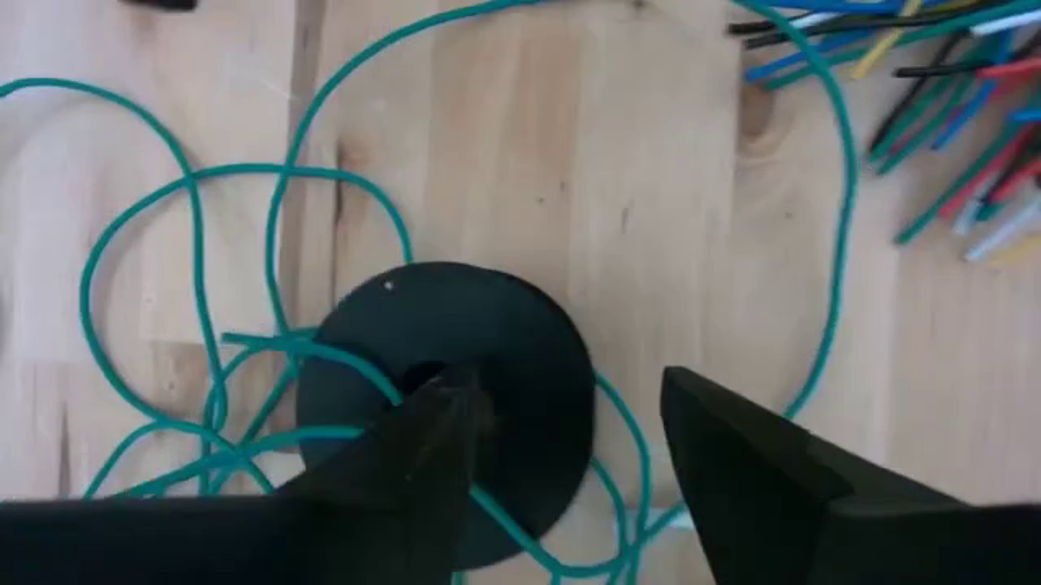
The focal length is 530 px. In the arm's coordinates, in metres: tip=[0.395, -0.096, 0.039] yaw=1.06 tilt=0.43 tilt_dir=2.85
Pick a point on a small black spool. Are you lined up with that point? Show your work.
Small black spool: pixel (439, 316)
Going straight down, the gripper lands at: (574, 373)
Offset right in the picture ≈ -0.033 m
Offset up in the picture ≈ 0.015 m
Picture right, in the arm's axes = (cos(yaw), sin(yaw)) = (cos(1.06), sin(1.06)) = (0.489, 0.872)
Picture up, in the arm's axes = (-sin(yaw), cos(yaw)) = (-0.872, 0.489)
Move = offset right * picture right + offset up * picture up = -0.033 * (0.489, 0.872) + 0.015 * (-0.872, 0.489) = (-0.029, -0.021) m
Target = tip + move = (0.395, -0.096) + (-0.029, -0.021) = (0.366, -0.117) m
Length of the move = sqrt((-0.029)^2 + (-0.021)^2) = 0.036 m
Lined up (within 0.02 m)? 0.036 >= 0.02, so no
